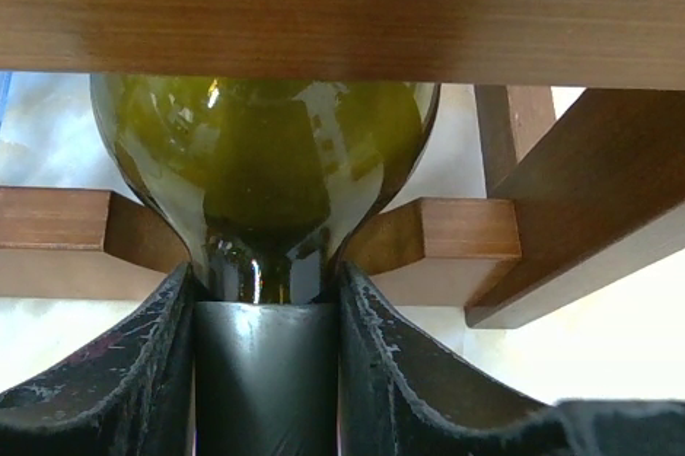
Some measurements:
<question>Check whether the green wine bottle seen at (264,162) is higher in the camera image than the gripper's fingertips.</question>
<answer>yes</answer>
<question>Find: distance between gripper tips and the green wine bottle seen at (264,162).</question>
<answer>roughly 5.8 centimetres</answer>
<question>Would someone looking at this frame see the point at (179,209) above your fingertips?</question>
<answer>yes</answer>
